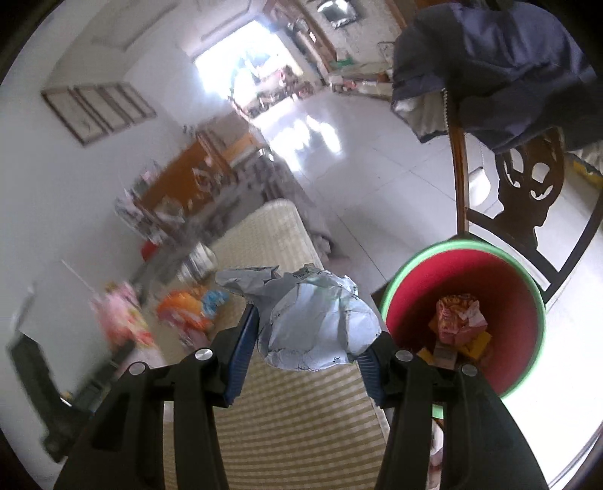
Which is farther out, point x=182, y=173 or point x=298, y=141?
Point x=298, y=141.
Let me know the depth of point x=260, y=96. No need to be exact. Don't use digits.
Four hundred seventeen centimetres.
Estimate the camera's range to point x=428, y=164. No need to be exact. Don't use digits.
One hundred thirty-three centimetres.
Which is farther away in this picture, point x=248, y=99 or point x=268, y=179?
Point x=248, y=99.
